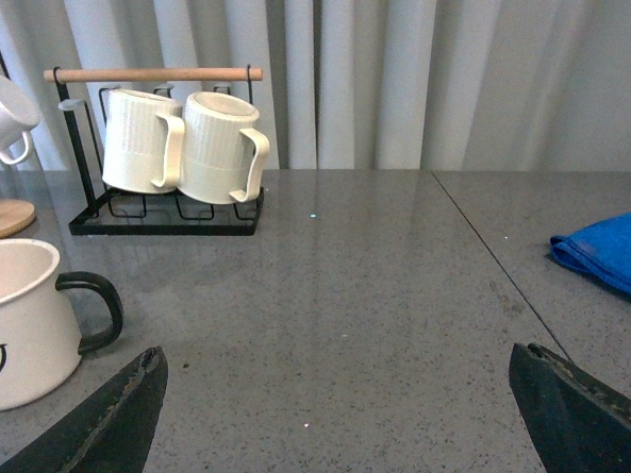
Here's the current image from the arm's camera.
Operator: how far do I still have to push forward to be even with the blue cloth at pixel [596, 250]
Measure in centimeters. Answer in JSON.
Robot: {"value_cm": 29.4}
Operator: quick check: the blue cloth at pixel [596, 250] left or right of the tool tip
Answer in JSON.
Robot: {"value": "right"}
